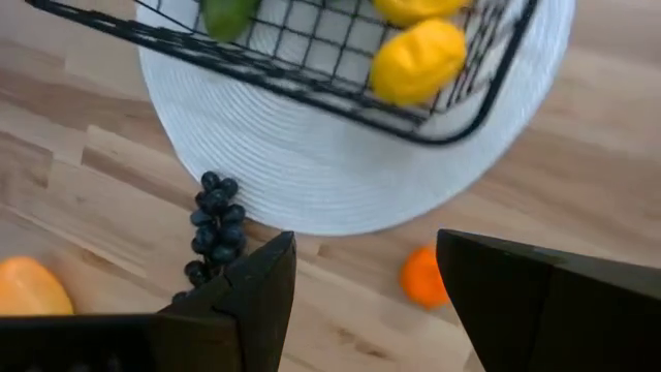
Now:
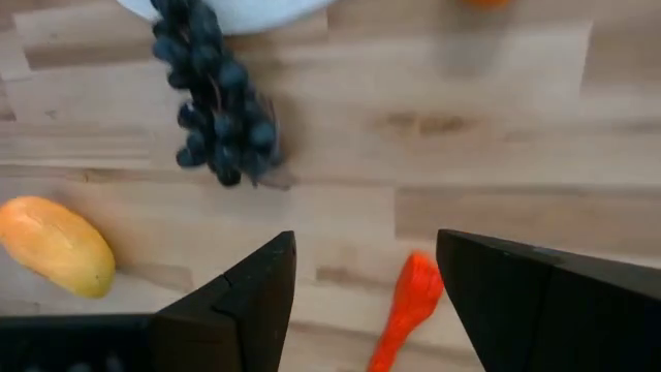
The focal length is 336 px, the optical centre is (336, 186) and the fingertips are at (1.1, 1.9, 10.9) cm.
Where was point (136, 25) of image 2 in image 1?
[186, 182]
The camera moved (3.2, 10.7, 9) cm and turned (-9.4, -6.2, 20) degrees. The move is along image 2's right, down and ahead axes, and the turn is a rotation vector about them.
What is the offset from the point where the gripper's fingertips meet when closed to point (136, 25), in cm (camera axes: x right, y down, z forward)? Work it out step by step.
In image 1: (186, 182)
Lens distortion: small
Without the rotation = (186, 182) rotated by (9.4, 6.2, -20) degrees = (225, 173)
Disparity in y = 173 - 25 = 148 px
Pixels from centre = 173 - 186 = -13 px
Depth = (focal length * move down - pixels from centre * move ahead) / disparity = (336 * 10.7 - (-13) * 9) / 148 = (3595.2 - (-117)) / 148 = 3712.2 / 148 = 25.1 cm
Right of the camera ~ -15.2 cm
Down from the camera ~ -12.2 cm
Offset = (right, down, depth) - fingertips = (-15.2, -12.2, 25.1) - (1.1, 1.9, 10.9) = (-16.3, -14.1, 14.2) cm
Between the fingers? no
